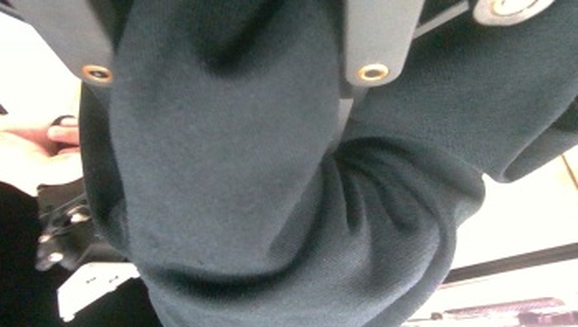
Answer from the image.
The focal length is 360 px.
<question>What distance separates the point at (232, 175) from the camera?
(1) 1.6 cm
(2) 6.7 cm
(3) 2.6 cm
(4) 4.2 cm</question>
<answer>2</answer>
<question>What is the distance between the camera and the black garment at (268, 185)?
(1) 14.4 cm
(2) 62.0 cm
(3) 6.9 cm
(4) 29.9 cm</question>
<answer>3</answer>
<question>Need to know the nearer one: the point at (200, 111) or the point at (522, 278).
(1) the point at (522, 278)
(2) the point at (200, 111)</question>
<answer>2</answer>
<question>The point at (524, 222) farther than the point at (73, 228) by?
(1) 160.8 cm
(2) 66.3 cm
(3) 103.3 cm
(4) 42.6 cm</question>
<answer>3</answer>
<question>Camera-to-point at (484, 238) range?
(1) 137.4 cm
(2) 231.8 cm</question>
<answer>1</answer>
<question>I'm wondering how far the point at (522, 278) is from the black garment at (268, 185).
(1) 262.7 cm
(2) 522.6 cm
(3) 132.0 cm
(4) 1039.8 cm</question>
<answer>3</answer>
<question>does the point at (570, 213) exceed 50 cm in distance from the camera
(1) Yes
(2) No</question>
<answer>1</answer>
